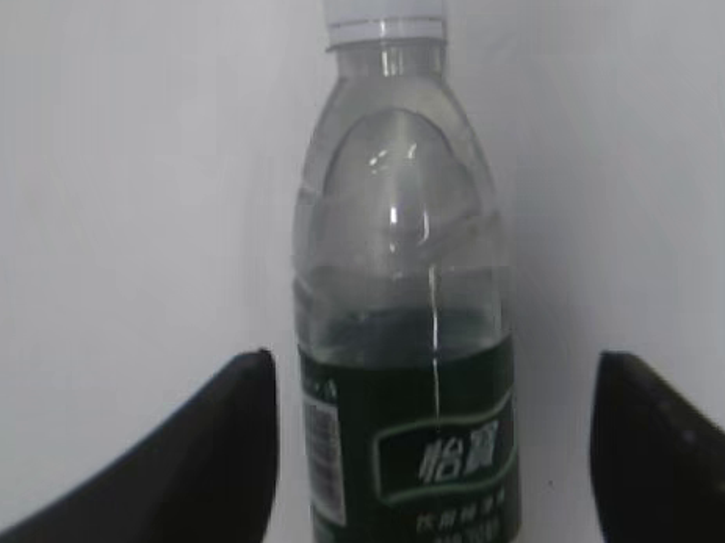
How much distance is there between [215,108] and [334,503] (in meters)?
0.117

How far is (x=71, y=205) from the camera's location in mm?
238

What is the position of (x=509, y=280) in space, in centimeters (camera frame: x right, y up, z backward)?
(4.6, -0.3, -24.1)

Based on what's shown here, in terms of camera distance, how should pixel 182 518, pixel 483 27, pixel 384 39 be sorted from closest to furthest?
pixel 182 518 < pixel 384 39 < pixel 483 27

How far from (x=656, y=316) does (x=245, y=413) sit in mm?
176

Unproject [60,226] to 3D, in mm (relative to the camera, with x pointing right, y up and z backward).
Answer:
(-90, 14, -240)

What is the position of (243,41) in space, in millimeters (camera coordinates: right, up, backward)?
(-35, 68, -227)

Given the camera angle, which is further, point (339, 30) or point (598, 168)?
point (598, 168)

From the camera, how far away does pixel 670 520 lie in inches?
3.47

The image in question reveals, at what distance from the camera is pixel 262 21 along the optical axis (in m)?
0.225

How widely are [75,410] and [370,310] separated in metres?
0.114

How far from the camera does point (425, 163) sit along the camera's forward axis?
7.34 inches

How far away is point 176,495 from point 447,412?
0.382 ft

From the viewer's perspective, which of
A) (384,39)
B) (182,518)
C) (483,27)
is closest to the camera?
(182,518)

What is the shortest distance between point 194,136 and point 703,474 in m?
0.184

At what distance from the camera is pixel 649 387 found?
0.103 metres

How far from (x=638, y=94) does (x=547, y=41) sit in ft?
0.107

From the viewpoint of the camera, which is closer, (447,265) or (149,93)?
(447,265)

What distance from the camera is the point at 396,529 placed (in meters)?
0.198

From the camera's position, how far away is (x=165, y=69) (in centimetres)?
22.9

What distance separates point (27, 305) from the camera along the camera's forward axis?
245 millimetres

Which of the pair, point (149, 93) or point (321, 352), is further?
point (149, 93)

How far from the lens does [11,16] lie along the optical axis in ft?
0.743
